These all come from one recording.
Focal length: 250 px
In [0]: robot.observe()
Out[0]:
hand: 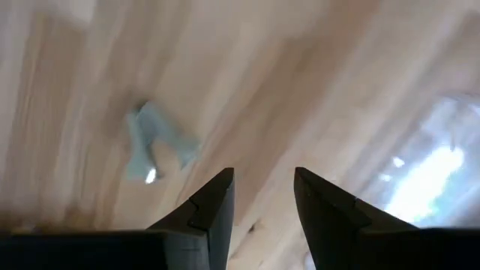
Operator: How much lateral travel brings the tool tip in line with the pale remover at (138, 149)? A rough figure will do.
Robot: It's 10cm to the left.
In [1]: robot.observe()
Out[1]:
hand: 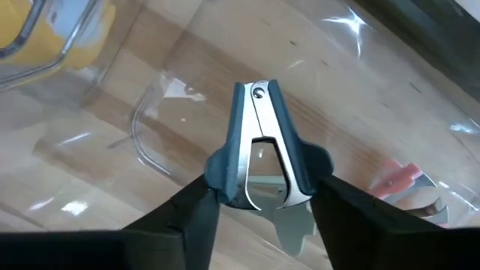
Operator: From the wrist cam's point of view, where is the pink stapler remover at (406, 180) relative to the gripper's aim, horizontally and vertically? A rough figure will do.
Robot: Needs 9cm to the right and 2cm down to point at the pink stapler remover at (406, 180).
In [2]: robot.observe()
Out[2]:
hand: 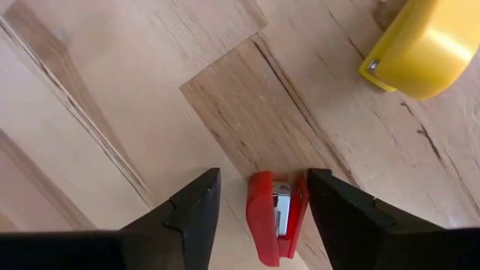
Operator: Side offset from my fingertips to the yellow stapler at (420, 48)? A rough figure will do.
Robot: Probably 4cm to the right.
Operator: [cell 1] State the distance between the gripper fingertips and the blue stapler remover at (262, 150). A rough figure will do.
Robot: It's 2cm.
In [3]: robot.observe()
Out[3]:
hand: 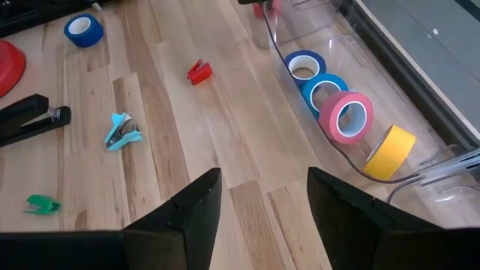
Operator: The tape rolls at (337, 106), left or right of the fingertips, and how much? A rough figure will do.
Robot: Maybe 10cm to the right.
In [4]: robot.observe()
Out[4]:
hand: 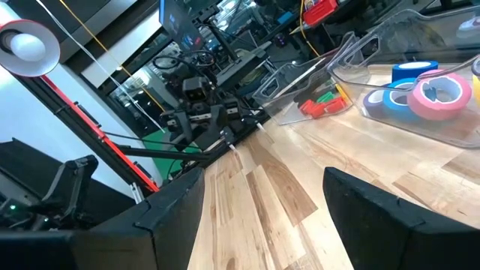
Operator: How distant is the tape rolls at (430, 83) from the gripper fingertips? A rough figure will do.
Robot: Distance is 31cm.
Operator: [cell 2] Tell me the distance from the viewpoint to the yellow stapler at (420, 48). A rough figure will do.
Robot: Its depth is about 7cm.
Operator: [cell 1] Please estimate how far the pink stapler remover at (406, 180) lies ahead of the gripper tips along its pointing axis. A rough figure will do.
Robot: Estimated 4cm.
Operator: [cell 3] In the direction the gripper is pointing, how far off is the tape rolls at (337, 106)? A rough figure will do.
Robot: Around 18cm to go.
